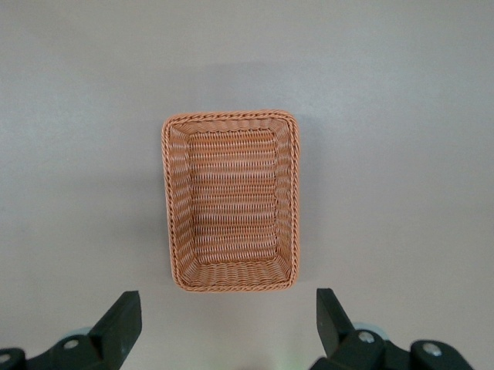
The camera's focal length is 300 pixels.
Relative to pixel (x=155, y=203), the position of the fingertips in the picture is lower.
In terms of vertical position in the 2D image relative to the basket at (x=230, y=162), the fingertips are further down.
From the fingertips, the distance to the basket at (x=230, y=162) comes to 44.9 cm.
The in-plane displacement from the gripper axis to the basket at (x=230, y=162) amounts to 2.2 cm to the left and 5.7 cm up.
